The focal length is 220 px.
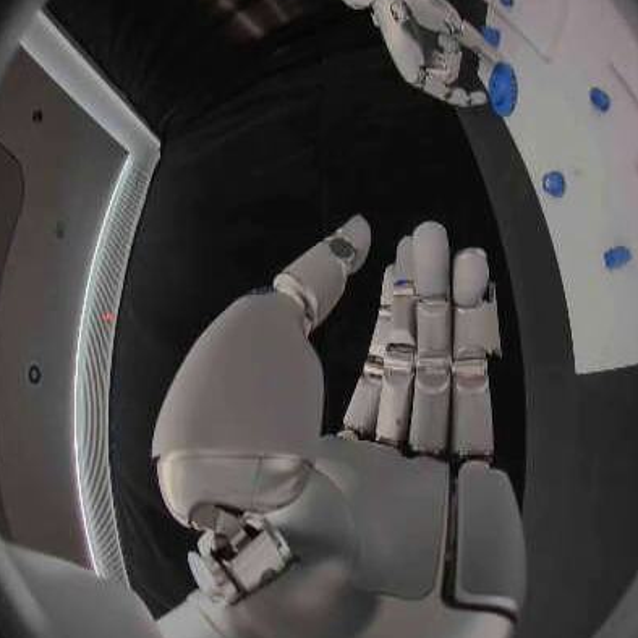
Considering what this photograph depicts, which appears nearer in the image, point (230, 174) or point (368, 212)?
point (368, 212)

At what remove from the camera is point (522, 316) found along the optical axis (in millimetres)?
210

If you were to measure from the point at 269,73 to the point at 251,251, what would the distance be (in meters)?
1.110

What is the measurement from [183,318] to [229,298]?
235 mm

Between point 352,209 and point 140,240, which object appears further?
point 140,240

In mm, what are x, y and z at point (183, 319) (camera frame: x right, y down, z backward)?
(-518, 5, -761)

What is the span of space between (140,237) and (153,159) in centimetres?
54.2

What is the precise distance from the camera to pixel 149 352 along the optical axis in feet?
2.601

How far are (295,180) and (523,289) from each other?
72.4cm

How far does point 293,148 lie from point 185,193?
2.075 ft

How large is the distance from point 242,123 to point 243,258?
721 millimetres

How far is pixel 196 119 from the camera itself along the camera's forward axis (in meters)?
1.192

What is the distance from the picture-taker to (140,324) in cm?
85.4

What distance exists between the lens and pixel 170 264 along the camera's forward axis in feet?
2.839

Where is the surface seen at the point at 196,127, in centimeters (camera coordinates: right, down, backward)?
(-85.2, -103.3, -115.9)

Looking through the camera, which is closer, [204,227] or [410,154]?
[410,154]

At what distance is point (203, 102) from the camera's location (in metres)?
1.105

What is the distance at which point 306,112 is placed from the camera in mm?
810

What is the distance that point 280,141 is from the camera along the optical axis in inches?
32.06

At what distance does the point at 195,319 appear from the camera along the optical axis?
0.743m

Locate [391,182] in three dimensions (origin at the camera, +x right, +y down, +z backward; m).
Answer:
(0.211, -0.325, -0.585)
